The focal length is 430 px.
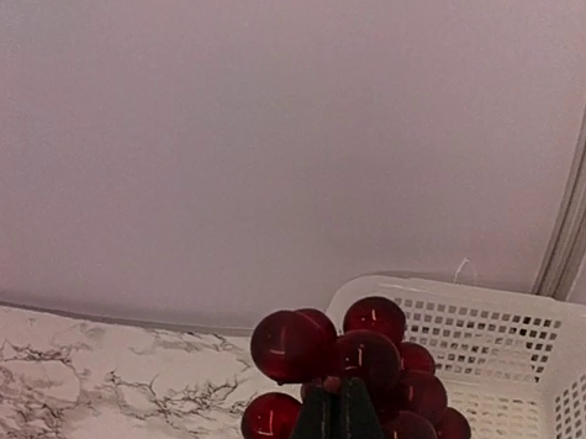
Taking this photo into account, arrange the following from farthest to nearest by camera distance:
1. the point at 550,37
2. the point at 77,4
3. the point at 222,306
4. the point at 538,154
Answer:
the point at 222,306, the point at 538,154, the point at 77,4, the point at 550,37

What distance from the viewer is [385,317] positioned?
142 mm

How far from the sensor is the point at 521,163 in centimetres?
34.6

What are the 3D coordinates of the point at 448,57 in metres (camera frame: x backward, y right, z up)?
(-0.304, 0.123, 0.128)

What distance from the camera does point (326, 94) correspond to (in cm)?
33.4

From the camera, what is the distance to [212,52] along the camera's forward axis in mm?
323

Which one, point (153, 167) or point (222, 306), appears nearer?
point (153, 167)

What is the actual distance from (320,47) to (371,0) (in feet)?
0.181

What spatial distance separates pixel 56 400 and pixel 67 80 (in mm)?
339

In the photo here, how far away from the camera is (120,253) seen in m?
0.456

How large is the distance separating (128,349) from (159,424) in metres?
0.113

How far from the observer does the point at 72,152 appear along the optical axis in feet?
1.281

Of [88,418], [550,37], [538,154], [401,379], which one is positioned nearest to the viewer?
[401,379]

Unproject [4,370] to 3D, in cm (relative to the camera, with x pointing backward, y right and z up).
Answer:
(-42.8, -36.2, -19.4)

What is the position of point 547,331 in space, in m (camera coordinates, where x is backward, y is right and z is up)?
(-0.336, 0.232, -0.108)

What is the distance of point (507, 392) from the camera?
14.48 inches

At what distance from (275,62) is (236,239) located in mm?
182

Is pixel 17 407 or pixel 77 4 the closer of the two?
pixel 77 4

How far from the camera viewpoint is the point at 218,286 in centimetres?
46.4

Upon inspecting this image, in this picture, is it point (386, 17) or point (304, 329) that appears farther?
point (386, 17)

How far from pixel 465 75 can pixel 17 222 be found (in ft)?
1.696

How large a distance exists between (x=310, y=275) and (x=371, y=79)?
0.211 metres

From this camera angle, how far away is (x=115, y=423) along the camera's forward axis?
38.2cm
